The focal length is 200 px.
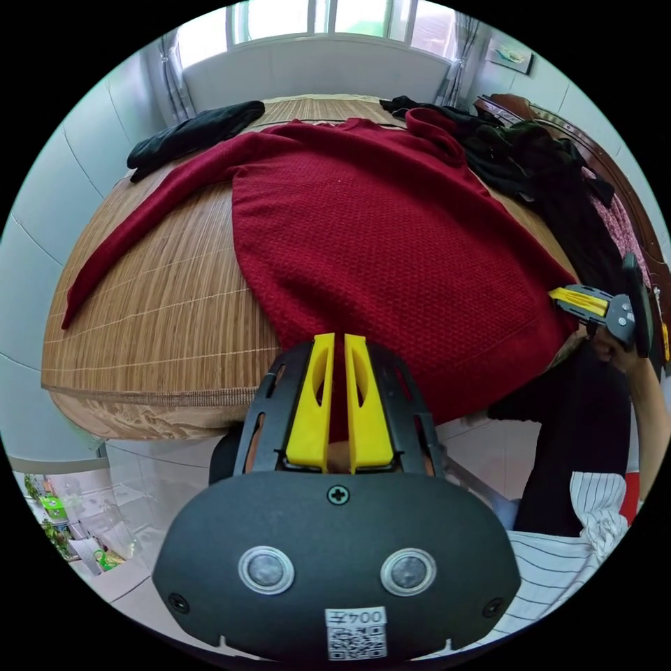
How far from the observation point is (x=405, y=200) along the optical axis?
0.742ft

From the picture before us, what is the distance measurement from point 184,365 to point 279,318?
11.2cm

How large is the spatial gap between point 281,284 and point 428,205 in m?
0.23

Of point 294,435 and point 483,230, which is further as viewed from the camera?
point 483,230

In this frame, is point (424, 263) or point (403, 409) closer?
point (403, 409)

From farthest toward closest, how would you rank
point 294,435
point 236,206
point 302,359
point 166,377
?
point 236,206, point 166,377, point 302,359, point 294,435

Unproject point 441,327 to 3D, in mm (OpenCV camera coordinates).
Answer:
(94, -13, 164)

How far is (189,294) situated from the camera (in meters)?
0.19

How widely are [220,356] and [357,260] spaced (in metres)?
0.16

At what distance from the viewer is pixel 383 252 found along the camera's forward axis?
190mm

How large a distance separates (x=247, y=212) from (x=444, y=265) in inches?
10.00

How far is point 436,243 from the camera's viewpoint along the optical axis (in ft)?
0.66

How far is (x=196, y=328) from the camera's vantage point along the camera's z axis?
17.4 cm

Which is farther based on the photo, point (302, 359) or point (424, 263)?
point (424, 263)

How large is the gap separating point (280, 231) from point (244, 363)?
0.15 metres

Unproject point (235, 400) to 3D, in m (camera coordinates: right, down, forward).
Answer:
(-0.090, 0.051, 0.155)

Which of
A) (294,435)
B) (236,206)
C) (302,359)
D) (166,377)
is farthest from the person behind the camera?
(236,206)

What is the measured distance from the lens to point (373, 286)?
175 millimetres

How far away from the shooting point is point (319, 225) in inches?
7.96

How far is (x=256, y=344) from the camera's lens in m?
0.17

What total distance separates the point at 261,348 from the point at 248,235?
14.0 cm

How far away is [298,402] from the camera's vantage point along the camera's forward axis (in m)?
0.08

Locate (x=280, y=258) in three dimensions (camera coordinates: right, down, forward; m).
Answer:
(-0.057, -0.083, 0.183)
